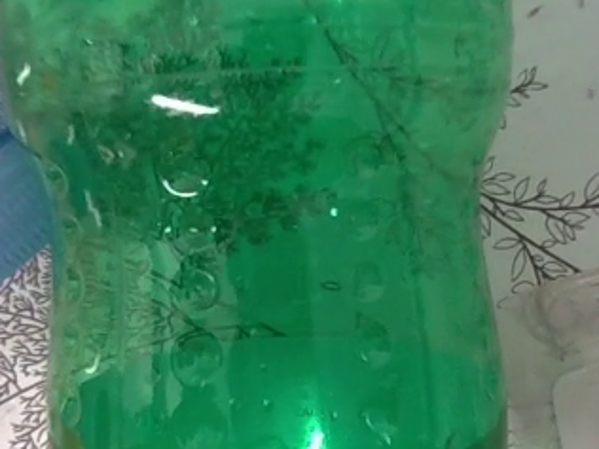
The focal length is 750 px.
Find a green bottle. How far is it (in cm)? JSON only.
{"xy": [256, 38], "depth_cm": 7.3}
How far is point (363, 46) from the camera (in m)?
0.076
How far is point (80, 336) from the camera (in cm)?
8.8
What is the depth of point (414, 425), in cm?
8.1
